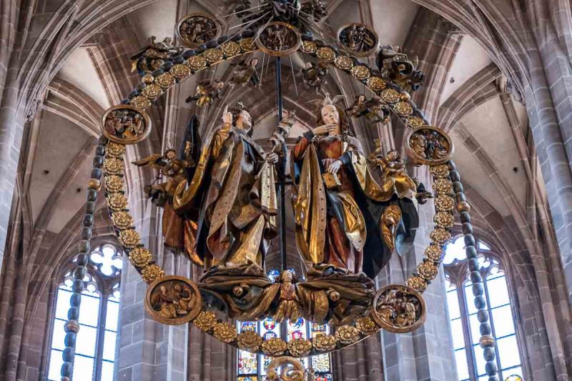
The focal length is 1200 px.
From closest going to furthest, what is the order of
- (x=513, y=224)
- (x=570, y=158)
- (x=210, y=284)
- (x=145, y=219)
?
(x=210, y=284) < (x=570, y=158) < (x=145, y=219) < (x=513, y=224)

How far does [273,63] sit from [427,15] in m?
2.68

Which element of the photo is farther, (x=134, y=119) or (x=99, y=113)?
(x=99, y=113)

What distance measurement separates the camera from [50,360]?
17547 mm

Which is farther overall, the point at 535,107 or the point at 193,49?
the point at 535,107

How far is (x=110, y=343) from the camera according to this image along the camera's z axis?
18.1m

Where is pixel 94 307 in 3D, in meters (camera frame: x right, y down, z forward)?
(-2.97, 1.81, 18.67)

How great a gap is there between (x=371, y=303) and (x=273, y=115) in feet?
31.2

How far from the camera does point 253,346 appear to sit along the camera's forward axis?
29.0ft

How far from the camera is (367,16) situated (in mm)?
17344

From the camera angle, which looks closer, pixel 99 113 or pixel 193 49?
pixel 193 49

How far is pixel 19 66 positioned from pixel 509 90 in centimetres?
648

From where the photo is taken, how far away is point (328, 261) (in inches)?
366

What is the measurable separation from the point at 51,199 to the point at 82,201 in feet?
1.88

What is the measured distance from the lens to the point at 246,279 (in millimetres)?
8961

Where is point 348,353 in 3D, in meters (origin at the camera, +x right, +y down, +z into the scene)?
(0.93, 2.42, 17.81)

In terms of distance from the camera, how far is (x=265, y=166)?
9648 millimetres

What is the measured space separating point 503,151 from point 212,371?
5.83 meters

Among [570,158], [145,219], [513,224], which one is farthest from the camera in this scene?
[513,224]

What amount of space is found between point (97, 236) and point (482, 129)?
6.43 m

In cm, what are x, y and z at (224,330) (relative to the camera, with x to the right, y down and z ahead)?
(-45, 103, 883)

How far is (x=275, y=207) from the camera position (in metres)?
9.41

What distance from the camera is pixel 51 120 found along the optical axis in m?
18.8
